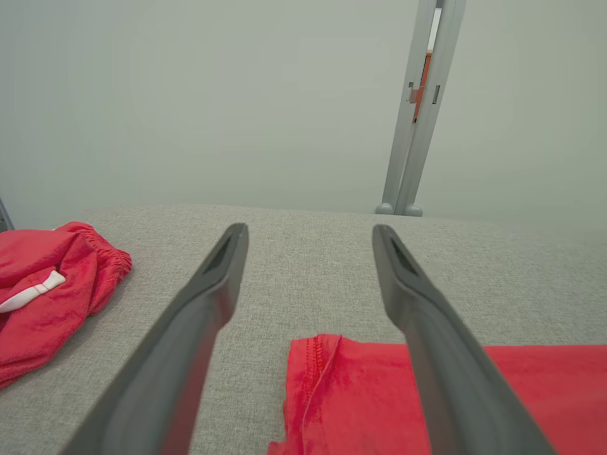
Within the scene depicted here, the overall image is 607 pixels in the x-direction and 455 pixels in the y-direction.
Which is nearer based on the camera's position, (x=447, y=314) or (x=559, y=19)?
(x=447, y=314)

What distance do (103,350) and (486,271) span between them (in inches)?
13.16

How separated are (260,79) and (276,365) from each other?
1.763ft

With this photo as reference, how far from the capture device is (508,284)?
11.30 inches

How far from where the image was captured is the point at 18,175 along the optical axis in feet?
2.35

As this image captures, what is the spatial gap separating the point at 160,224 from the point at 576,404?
1.280 feet

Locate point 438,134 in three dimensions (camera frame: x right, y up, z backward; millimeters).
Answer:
(276, 190, -624)

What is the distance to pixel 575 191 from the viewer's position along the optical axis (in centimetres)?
67.0

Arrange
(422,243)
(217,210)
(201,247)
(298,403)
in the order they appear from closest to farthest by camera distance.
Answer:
(298,403) → (201,247) → (422,243) → (217,210)

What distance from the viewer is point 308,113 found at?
612 millimetres

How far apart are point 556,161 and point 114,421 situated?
832mm

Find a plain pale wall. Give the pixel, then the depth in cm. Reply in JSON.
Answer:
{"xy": [275, 95], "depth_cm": 59.8}

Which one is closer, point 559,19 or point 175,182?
point 559,19

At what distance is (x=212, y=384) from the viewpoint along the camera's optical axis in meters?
0.20

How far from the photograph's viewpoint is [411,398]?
7.29 inches

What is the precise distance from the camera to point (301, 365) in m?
0.20

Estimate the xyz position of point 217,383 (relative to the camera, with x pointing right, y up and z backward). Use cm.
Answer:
(-5.4, -9.9, -19.6)

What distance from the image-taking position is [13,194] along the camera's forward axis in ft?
2.45
